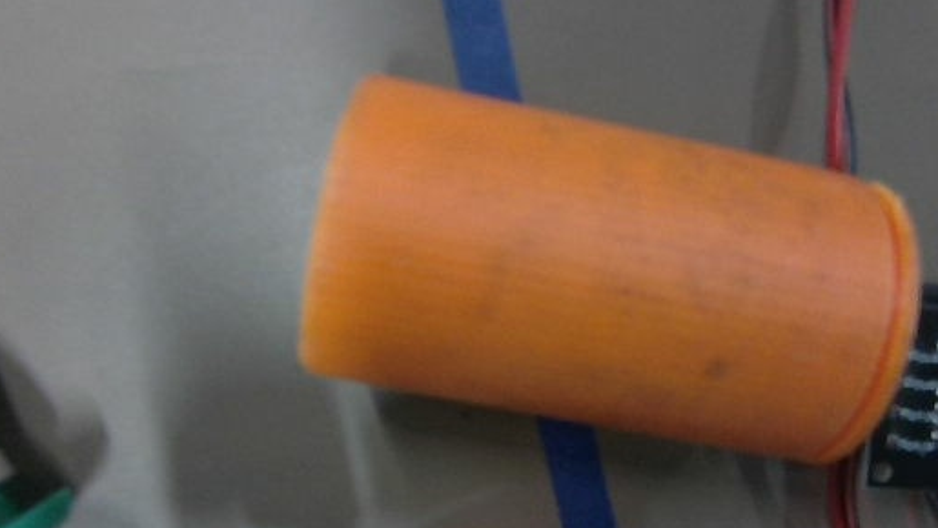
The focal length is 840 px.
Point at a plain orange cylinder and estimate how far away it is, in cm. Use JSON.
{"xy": [514, 257], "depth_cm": 11.0}
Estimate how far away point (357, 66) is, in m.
0.152
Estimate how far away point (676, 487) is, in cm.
16.8
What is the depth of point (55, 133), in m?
0.151
